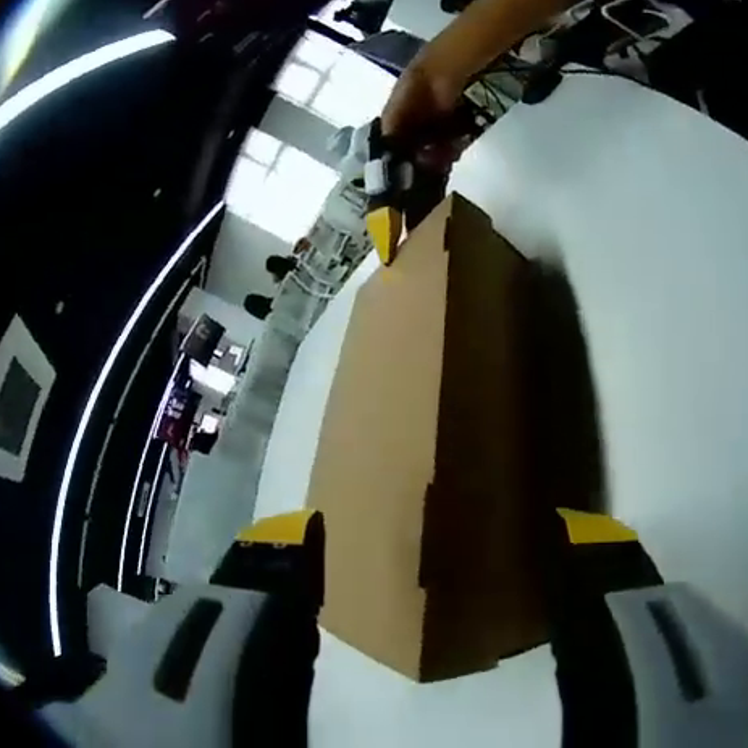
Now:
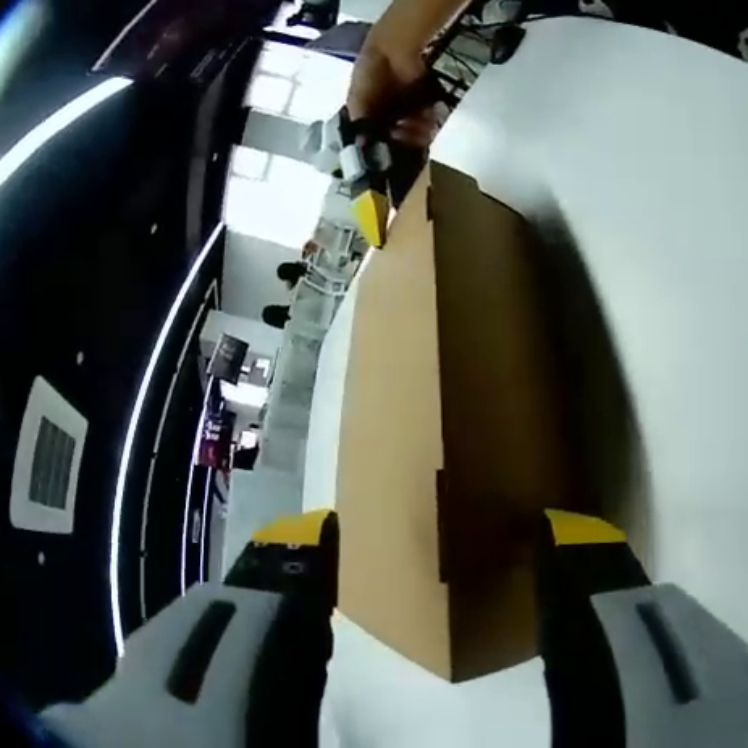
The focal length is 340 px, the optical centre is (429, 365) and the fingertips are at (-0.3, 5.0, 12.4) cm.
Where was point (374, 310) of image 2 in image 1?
[372, 325]
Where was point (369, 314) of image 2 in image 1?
[366, 327]
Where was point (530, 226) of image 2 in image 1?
[531, 269]
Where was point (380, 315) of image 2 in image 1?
[379, 331]
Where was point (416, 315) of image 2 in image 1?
[418, 342]
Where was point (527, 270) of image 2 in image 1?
[523, 310]
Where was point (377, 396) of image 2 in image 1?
[366, 410]
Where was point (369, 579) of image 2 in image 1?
[346, 579]
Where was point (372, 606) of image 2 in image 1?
[345, 606]
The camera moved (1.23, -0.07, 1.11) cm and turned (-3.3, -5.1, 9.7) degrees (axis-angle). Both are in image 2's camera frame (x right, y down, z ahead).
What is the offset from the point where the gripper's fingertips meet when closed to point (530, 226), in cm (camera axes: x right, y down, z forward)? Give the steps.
Match in image 1: (531, 269)
Lens distortion: too large to triangulate
Estimated depth ≈ 25.4 cm
Right of the camera ≈ 8.3 cm
Down from the camera ≈ -11.3 cm
Offset = (right, down, depth) − fingertips = (8.3, -11.3, 25.4) − (-0.3, 5.0, 12.4) = (8.6, -16.3, 13.0) cm
Is that point where the fingertips would close? no
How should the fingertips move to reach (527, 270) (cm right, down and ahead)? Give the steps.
Match in image 1: (523, 310)
Lens distortion: too large to triangulate
Estimated depth ≈ 21.9 cm
Right of the camera ≈ 6.7 cm
Down from the camera ≈ -6.5 cm
Offset = (right, down, depth) − fingertips = (6.7, -6.5, 21.9) − (-0.3, 5.0, 12.4) = (7.0, -11.5, 9.5) cm
Is that point where the fingertips would close? no
